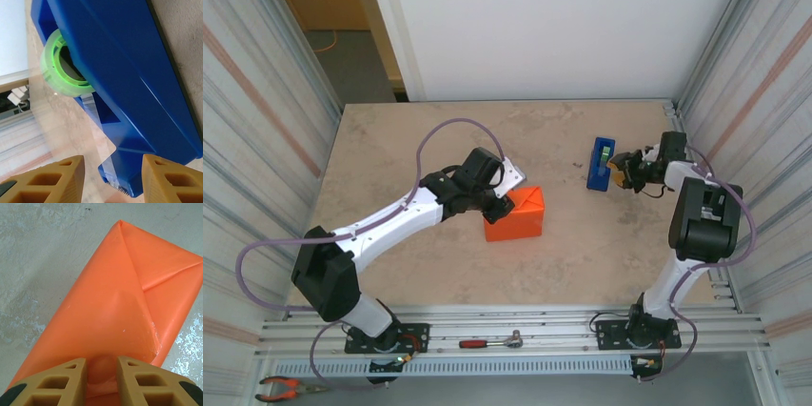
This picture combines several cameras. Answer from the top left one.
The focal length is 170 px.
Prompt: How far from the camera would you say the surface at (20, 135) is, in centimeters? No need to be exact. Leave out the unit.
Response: 90

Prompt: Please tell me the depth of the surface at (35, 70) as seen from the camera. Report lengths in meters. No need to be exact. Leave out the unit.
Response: 0.51

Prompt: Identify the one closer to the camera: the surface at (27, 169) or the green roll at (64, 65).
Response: green roll at (64, 65)

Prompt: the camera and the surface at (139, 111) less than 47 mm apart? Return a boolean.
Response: false

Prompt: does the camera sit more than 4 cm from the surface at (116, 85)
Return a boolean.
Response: true

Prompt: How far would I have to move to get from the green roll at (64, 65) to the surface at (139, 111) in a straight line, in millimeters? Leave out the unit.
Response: 51

